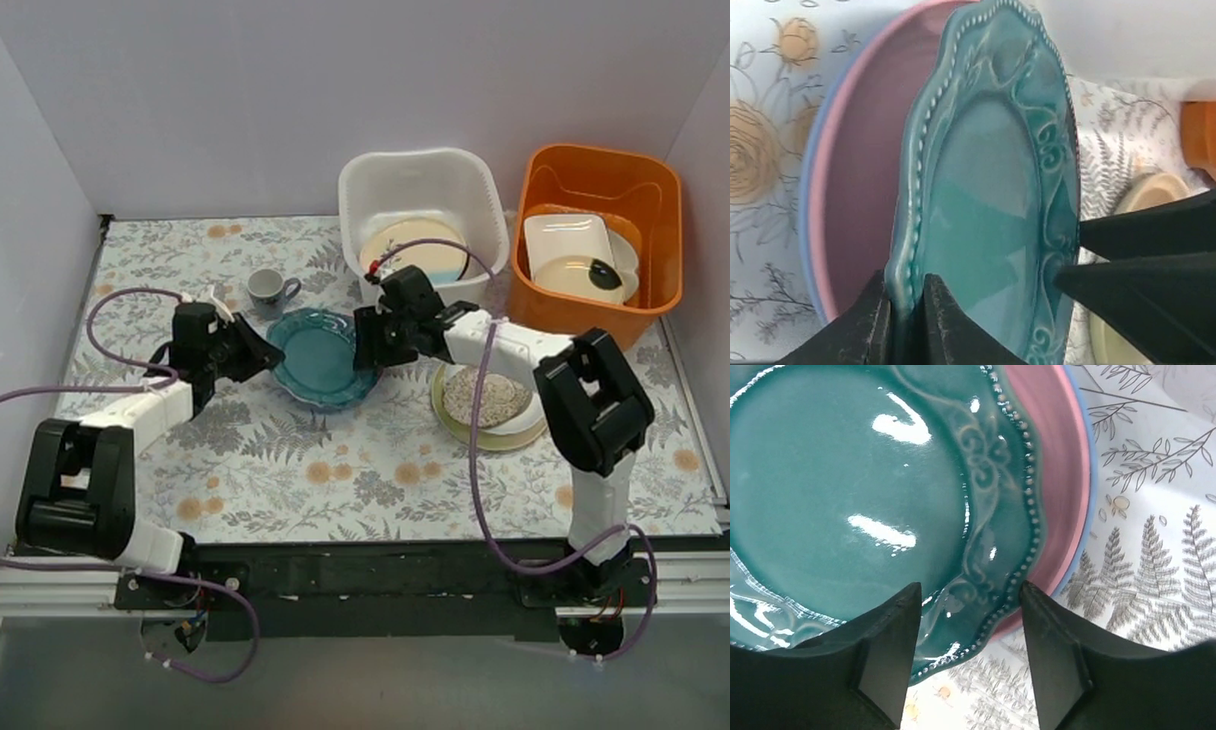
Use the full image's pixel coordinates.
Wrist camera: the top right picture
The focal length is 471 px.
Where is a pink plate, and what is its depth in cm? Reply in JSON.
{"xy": [853, 184], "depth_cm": 19.7}
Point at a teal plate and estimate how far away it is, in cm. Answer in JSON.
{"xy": [989, 210], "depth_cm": 22.0}
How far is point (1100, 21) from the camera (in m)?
0.262
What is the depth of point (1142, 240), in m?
0.269
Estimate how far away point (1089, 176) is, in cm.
36.4
